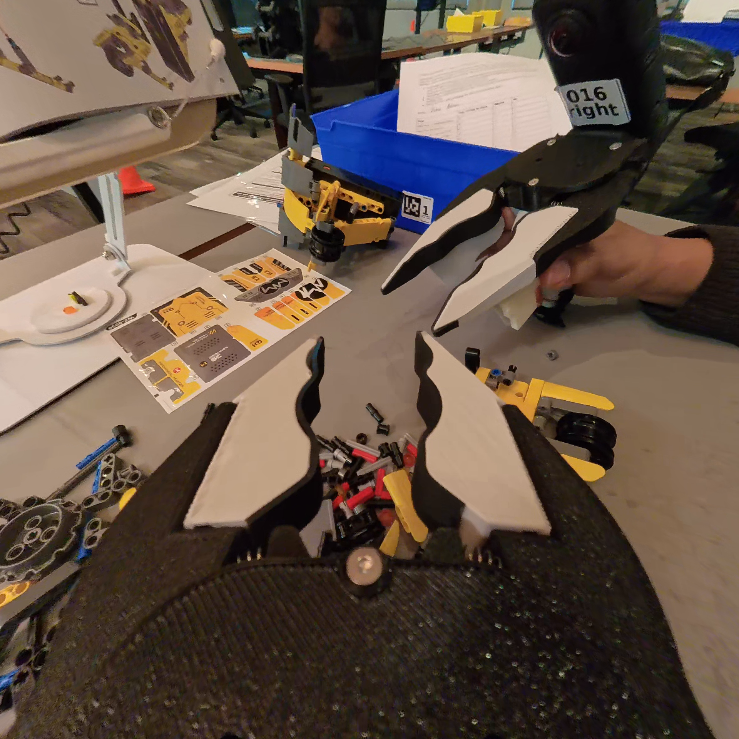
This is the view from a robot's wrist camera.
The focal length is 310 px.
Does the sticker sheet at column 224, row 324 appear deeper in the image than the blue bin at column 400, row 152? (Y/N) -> N.
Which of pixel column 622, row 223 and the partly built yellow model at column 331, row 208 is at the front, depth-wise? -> Pixel column 622, row 223.
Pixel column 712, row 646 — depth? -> 13.9 cm.
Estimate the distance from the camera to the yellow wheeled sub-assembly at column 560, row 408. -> 19.8 cm.
